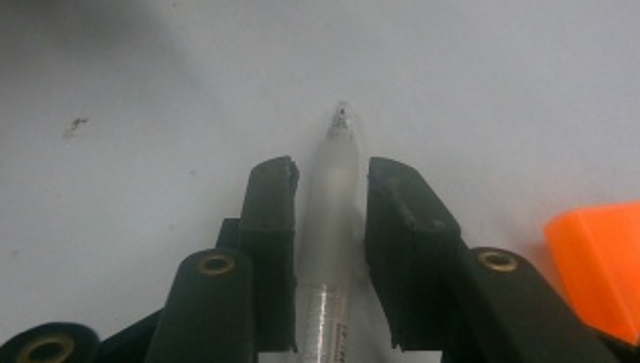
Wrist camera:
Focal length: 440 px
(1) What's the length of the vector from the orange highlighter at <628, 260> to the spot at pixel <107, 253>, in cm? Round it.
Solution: ~12 centimeters
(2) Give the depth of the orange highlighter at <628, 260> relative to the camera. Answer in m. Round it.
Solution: ~0.10 meters
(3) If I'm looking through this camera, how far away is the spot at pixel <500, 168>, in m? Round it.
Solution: ~0.12 meters
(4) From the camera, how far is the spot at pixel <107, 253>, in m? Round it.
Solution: ~0.10 meters
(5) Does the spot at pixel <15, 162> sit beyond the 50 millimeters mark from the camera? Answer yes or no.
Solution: Yes
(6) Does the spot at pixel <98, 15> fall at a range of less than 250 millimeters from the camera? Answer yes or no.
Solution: Yes
